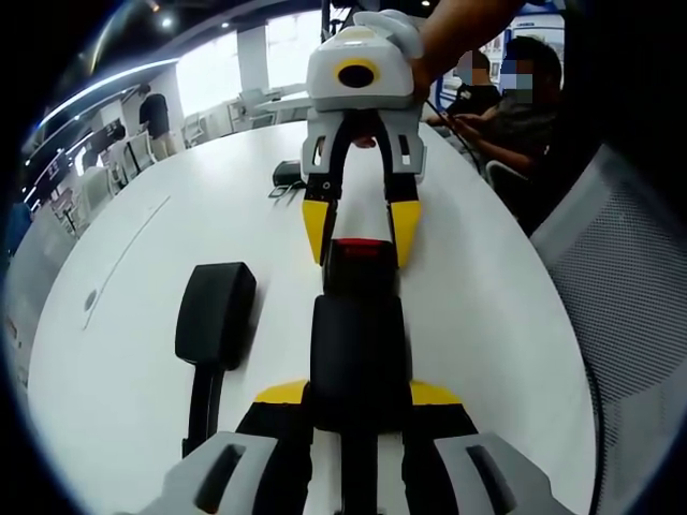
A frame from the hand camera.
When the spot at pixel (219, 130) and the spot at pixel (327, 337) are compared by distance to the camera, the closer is the spot at pixel (327, 337).
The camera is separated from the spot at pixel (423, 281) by 17 cm.
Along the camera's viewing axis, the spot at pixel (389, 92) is 12 cm out.
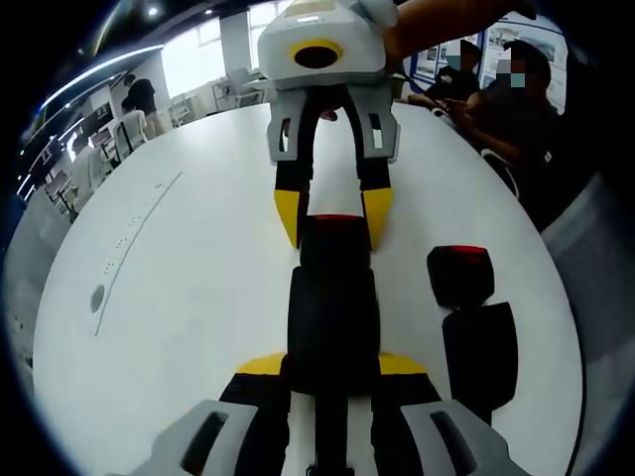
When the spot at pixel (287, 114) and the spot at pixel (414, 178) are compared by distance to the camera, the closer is the spot at pixel (287, 114).
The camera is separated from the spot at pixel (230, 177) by 25 cm.
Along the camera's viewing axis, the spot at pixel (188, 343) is 12 cm out.
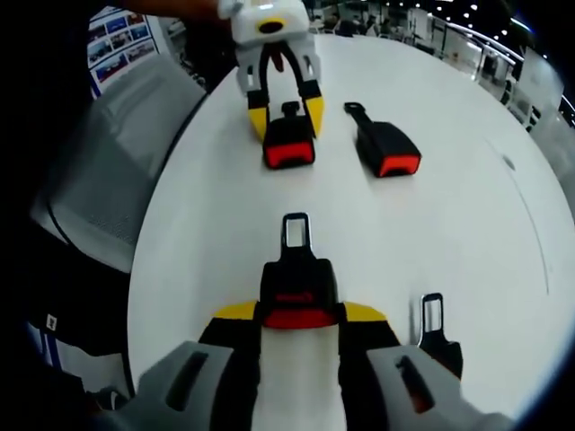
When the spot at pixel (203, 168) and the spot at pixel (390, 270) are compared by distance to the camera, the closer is the spot at pixel (390, 270).
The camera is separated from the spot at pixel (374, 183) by 17 cm.
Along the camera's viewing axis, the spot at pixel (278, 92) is 29 cm out.
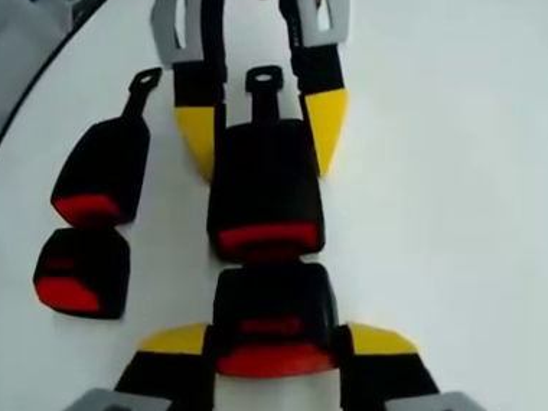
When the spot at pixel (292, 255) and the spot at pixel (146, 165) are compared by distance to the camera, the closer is the spot at pixel (292, 255).
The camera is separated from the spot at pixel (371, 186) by 16 cm.
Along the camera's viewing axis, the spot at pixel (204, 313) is 13 cm out.
